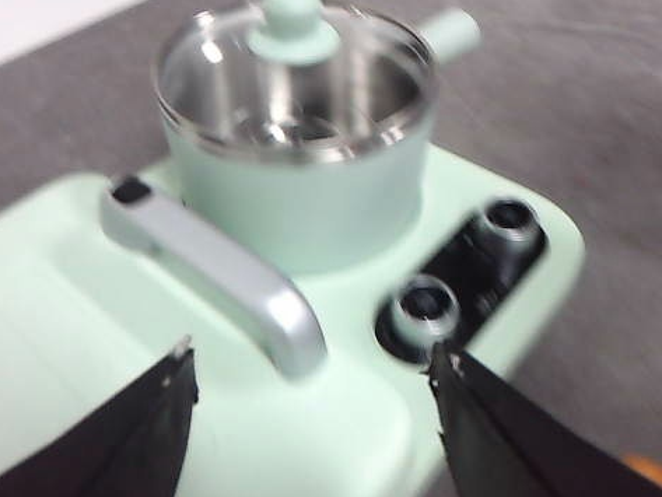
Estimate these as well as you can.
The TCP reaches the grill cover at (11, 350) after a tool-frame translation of 14.0 centimetres left, 9.2 centimetres down and 14.7 centimetres forward.
